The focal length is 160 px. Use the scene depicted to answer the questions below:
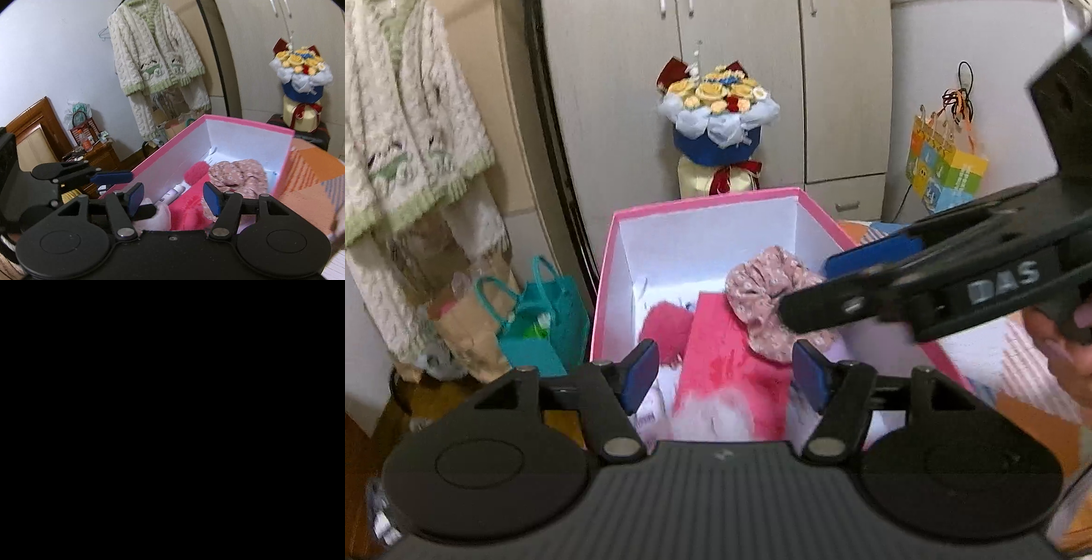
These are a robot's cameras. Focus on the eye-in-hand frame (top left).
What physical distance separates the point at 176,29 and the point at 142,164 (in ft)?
3.14

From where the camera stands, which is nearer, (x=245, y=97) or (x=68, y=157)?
(x=245, y=97)

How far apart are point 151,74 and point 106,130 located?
79.4cm

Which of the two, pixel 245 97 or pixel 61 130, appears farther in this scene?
pixel 61 130

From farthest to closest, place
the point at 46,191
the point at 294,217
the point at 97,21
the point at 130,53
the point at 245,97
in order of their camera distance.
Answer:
the point at 97,21, the point at 245,97, the point at 130,53, the point at 46,191, the point at 294,217

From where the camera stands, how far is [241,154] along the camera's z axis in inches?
13.25

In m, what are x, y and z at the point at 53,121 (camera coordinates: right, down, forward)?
(-1.019, -0.243, 1.079)

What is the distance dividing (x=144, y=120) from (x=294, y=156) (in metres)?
0.86

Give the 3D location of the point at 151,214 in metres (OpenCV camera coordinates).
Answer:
(-0.022, 0.067, 0.157)

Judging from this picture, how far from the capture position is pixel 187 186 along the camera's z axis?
34.1cm

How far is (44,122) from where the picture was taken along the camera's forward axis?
1.02 metres

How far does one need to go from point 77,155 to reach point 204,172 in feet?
3.46

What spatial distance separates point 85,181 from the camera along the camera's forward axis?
17.3 cm

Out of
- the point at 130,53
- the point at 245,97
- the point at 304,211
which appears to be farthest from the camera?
the point at 245,97

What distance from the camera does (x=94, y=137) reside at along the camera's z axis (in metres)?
1.14

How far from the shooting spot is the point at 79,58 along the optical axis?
1.05 metres

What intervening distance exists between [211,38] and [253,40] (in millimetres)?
260

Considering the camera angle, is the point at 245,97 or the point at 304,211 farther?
the point at 245,97

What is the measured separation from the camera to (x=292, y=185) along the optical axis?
251 millimetres

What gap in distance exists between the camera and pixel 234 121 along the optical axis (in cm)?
30.1

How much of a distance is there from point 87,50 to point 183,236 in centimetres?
154.5

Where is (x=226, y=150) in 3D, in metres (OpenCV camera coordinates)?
(0.126, 0.001, 0.367)

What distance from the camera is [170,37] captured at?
83.7 centimetres
